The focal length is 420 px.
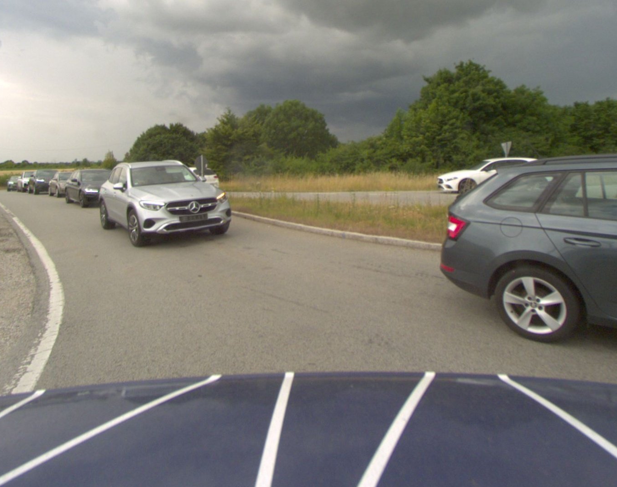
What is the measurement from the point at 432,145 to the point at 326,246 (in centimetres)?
2765

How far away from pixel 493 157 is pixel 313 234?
91.2 ft

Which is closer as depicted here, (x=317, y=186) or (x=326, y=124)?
(x=317, y=186)

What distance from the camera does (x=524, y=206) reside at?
14.5ft

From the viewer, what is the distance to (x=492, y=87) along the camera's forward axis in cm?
3241

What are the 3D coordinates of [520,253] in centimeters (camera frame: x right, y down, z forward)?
(165, 6, 339)

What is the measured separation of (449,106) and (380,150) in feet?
21.5

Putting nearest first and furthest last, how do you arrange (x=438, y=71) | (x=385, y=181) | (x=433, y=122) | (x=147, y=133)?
1. (x=385, y=181)
2. (x=433, y=122)
3. (x=438, y=71)
4. (x=147, y=133)

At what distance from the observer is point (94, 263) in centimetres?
730

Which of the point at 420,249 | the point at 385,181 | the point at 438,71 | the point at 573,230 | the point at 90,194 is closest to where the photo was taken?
the point at 573,230

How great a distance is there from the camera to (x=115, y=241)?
368 inches

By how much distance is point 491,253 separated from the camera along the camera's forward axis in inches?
141

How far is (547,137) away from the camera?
31.7m

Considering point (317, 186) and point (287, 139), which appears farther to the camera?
point (287, 139)

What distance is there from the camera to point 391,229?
830 centimetres

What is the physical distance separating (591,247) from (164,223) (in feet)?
20.6

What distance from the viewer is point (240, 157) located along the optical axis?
3416 centimetres

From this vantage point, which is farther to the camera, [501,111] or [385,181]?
[501,111]

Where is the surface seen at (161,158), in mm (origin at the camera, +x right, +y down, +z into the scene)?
(-17295, -9924, 47394)

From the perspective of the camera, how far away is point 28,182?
30.3m

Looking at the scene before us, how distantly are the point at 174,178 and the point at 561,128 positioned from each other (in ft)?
110

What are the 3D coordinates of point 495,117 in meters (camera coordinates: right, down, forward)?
(15.29, -10.32, 33.30)

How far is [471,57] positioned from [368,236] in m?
33.2
